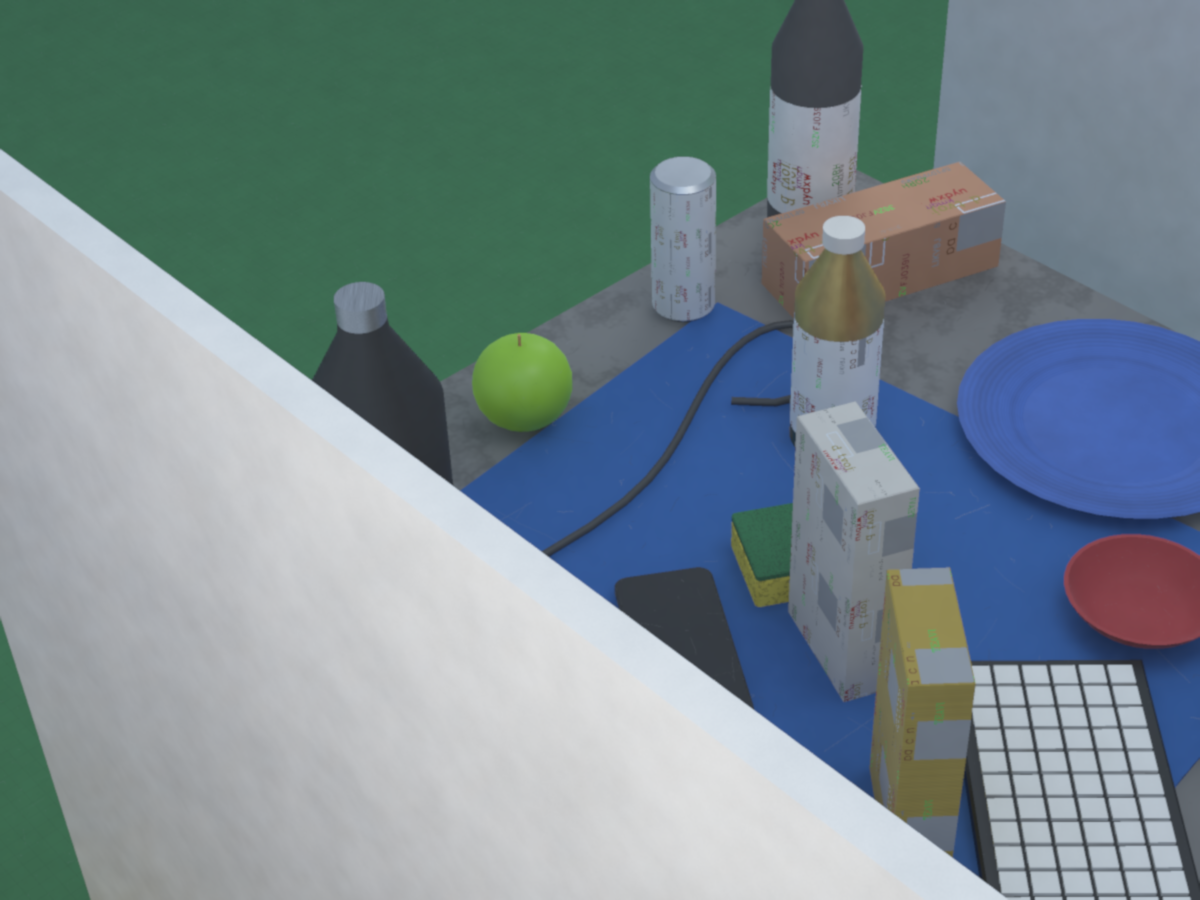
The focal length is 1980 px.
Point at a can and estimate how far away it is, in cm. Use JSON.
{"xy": [683, 238], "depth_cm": 160.6}
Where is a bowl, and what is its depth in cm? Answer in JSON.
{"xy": [1137, 590], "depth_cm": 140.2}
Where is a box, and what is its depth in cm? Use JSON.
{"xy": [922, 704], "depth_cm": 111.3}
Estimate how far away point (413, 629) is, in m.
0.877
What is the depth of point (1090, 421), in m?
1.545
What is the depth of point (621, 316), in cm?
167.9
